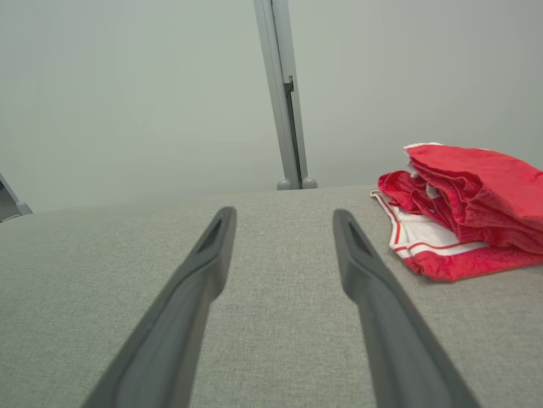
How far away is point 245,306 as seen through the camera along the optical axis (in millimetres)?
257

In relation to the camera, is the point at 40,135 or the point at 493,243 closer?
the point at 493,243

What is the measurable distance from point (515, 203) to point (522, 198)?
0.085 ft

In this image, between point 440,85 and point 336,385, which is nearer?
point 336,385

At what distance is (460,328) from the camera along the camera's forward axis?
202 mm

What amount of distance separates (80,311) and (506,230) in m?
0.417

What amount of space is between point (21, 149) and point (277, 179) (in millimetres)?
821

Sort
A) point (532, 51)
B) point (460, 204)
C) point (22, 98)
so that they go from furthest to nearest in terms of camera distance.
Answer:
point (22, 98) → point (532, 51) → point (460, 204)

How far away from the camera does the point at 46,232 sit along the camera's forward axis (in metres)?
0.481

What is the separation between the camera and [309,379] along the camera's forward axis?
0.194 meters

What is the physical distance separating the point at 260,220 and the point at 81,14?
0.667m

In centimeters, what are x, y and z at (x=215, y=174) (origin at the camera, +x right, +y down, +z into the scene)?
(-15.8, -8.5, 79.3)

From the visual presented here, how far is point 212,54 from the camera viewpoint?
62.3 cm

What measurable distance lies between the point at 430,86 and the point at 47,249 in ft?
2.488

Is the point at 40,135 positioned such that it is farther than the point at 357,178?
Yes

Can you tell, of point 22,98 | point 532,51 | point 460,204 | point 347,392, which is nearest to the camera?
point 347,392

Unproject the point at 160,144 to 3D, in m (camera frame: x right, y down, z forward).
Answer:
(-0.304, -0.165, 0.775)

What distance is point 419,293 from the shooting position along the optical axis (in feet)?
0.764

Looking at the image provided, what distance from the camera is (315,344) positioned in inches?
8.40

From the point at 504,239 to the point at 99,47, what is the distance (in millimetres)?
857

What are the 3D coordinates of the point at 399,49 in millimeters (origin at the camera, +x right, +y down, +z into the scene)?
(263, -317, 544)

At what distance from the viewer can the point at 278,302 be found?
0.253 m

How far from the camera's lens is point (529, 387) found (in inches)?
6.34
